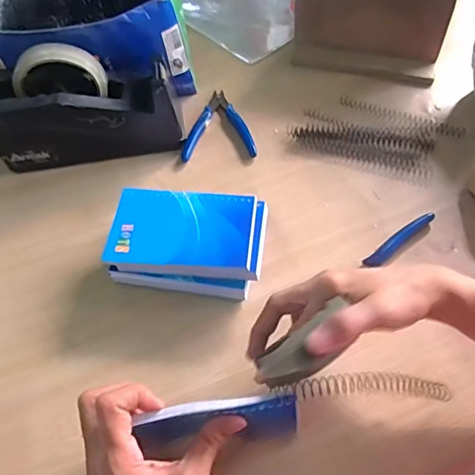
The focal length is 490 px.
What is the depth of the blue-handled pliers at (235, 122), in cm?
61.6
